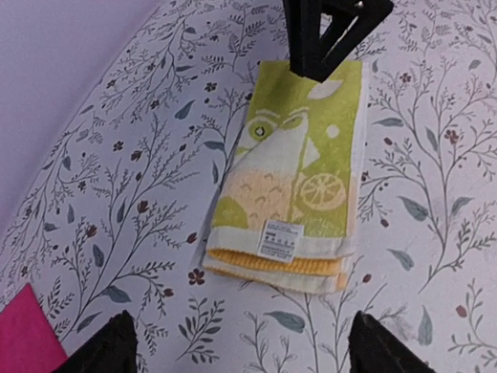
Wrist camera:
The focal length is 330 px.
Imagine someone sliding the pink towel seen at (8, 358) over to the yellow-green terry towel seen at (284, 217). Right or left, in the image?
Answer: Right.
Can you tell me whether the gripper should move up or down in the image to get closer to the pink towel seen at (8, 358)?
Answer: Down.
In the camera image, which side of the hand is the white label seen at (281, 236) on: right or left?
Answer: Right.
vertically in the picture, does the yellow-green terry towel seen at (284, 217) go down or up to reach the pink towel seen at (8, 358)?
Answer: Down.
